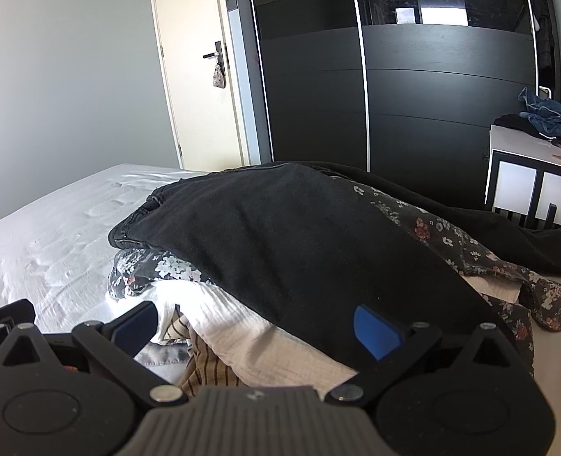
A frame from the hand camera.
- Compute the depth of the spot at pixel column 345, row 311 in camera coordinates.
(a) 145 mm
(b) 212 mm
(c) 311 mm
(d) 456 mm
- c
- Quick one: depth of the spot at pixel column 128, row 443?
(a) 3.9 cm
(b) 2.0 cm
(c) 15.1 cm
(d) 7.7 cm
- a
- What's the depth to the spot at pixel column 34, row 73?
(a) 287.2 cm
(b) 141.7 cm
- b
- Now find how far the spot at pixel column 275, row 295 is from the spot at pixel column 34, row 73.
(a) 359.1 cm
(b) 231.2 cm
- b
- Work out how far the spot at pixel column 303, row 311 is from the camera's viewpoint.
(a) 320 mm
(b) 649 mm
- a
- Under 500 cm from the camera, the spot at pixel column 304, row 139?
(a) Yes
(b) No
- a
